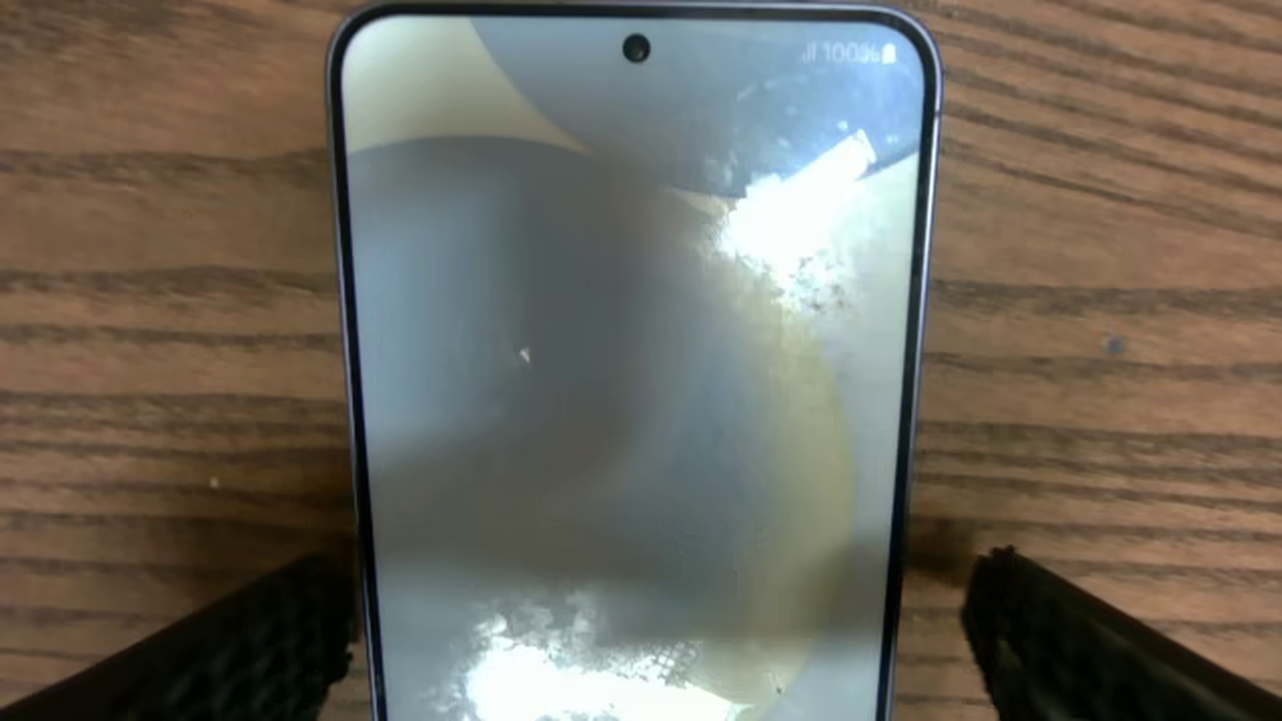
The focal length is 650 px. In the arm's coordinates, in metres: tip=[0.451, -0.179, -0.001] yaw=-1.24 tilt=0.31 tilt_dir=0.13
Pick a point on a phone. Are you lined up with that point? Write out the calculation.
Phone: pixel (633, 173)
Where the gripper would land: (636, 591)
Gap right in the image ~ -0.001 m
Gap up in the image ~ 0.059 m
Image right, in the arm's axes = (cos(yaw), sin(yaw)) = (cos(-1.24), sin(-1.24)) = (0.325, -0.946)
Image up, in the arm's axes = (-sin(yaw), cos(yaw)) = (0.946, 0.325)
Move = gap right * image right + gap up * image up = -0.001 * (0.325, -0.946) + 0.059 * (0.946, 0.325) = (0.055, 0.020) m
Target = tip + move = (0.451, -0.179) + (0.055, 0.020) = (0.506, -0.159) m
Distance to move = sqrt(0.055**2 + 0.020**2) = 0.059 m
Lined up (within 0.02 m)? 0.059 >= 0.02, so no
